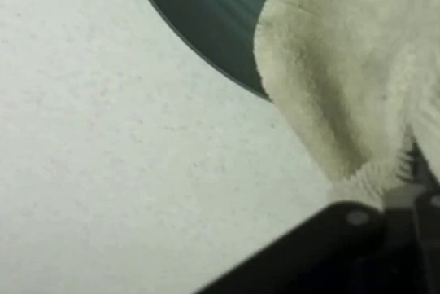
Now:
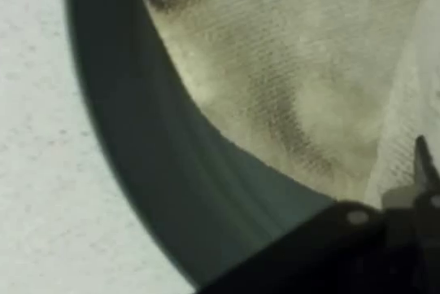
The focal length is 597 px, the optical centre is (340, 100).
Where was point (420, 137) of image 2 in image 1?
moved
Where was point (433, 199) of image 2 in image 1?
on the gripper
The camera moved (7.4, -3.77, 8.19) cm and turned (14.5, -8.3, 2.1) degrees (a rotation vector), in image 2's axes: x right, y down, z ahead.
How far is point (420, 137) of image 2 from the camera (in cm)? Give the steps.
Same point in image 1: it moved, so can't triangulate
Depth ≈ 15.4 cm
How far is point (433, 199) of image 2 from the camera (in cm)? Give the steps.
Same point in image 1: it moves with the camera, so can't triangulate
Depth ≈ 12.9 cm
